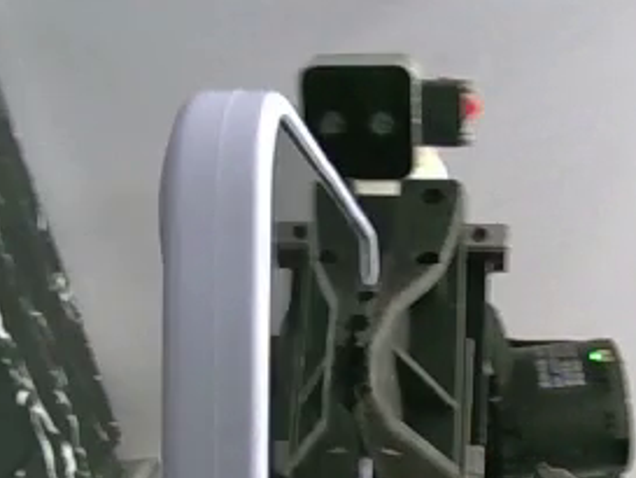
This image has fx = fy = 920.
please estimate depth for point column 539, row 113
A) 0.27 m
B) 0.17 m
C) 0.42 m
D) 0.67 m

D)

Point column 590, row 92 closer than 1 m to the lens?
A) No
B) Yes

B)

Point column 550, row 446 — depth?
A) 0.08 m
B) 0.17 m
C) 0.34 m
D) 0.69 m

C)

